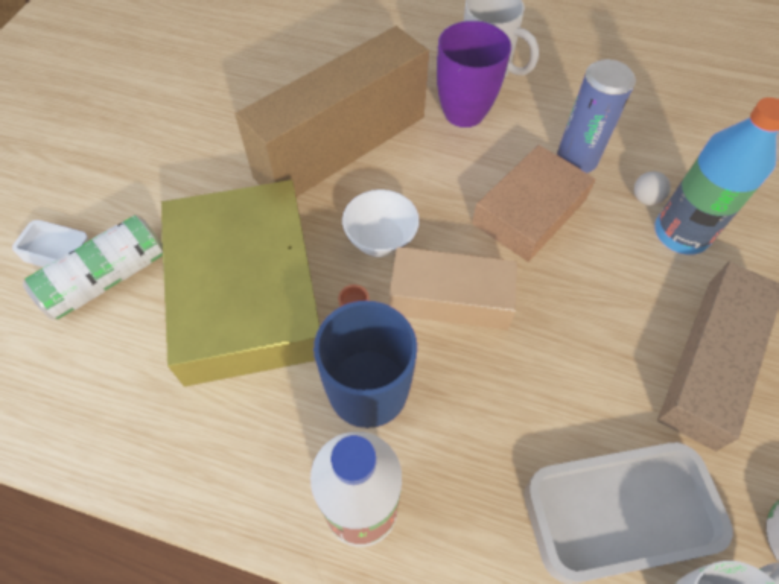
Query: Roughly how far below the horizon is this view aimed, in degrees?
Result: 60 deg
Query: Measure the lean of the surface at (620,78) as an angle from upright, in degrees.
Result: 89 deg
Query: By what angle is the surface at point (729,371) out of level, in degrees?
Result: 0 deg
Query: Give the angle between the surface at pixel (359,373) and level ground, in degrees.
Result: 0 deg
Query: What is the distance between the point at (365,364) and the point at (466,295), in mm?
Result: 123mm
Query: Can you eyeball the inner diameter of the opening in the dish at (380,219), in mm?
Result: 80mm
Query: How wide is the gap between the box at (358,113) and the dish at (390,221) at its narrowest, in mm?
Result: 70mm
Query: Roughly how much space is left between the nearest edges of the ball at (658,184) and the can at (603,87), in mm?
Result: 51mm
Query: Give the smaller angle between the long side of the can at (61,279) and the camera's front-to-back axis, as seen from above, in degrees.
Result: 48 deg
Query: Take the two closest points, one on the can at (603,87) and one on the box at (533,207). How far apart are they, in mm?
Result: 20mm
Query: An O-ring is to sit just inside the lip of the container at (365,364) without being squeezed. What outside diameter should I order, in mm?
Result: 80mm
